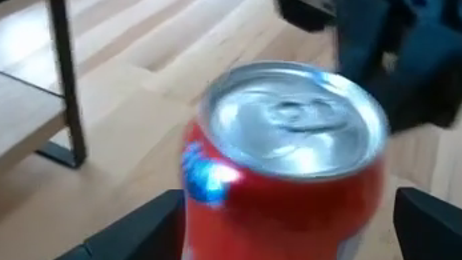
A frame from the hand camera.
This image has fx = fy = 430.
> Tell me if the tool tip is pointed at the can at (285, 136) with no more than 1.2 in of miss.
Yes
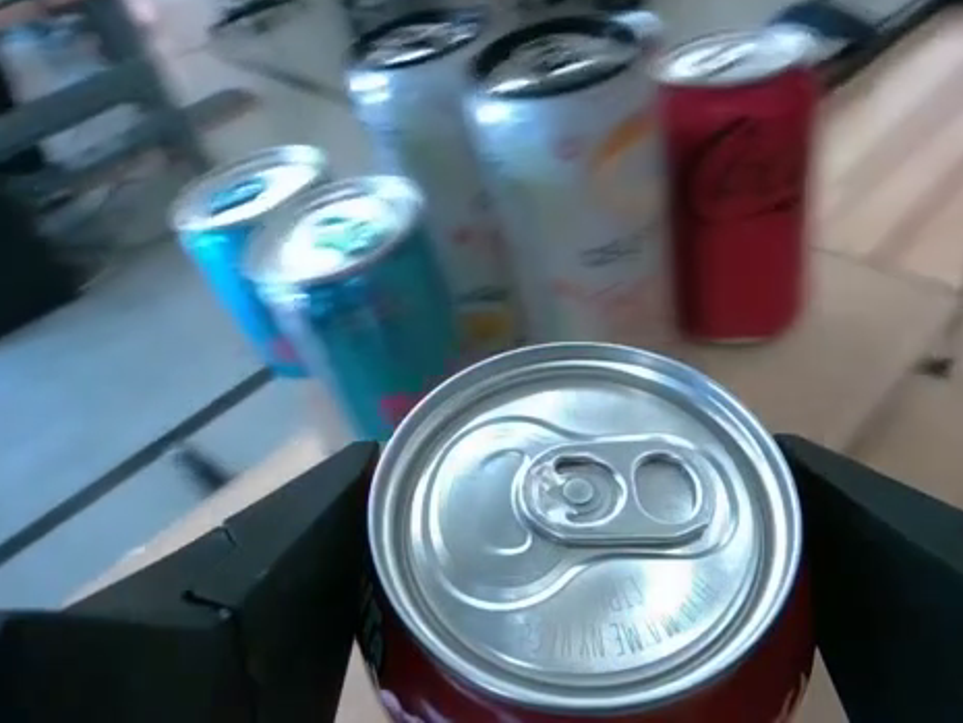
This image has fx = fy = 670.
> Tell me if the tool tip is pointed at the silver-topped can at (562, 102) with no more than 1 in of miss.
No
